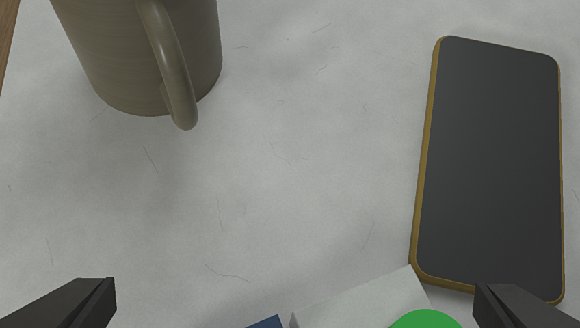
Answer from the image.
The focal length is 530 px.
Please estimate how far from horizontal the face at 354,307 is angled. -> 0°.
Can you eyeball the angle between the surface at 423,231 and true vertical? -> 90°.
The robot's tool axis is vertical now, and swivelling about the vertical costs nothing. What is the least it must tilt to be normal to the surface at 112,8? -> 90°.
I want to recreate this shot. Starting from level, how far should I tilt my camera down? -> 63°.
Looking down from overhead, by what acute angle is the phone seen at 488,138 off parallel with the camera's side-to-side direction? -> 78°.
